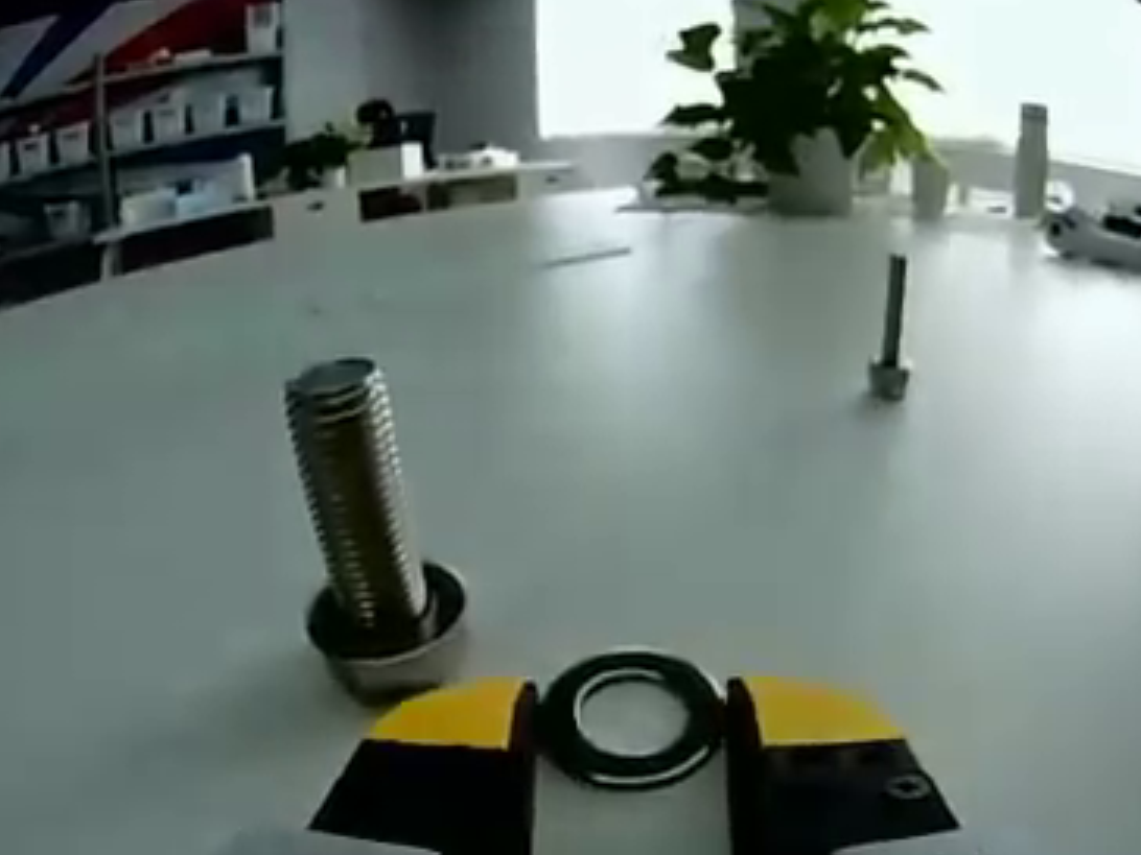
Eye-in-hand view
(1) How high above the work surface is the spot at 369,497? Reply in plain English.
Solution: It's 1.8in up.
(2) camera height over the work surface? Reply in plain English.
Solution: The camera is at 4.0in.
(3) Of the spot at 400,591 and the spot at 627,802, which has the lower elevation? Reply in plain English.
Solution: The spot at 627,802 is lower.
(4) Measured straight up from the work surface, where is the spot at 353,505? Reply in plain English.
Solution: It's 1.7in up.
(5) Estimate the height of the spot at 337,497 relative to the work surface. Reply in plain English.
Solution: Its height is 1.8in.
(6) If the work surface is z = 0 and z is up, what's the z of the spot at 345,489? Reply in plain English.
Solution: Its height is 1.9in.
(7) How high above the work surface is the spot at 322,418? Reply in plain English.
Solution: It's 2.4in up.
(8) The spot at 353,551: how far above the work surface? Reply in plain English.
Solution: Its height is 1.4in.
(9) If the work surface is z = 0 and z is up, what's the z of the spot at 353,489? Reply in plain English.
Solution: It's 1.9in up.
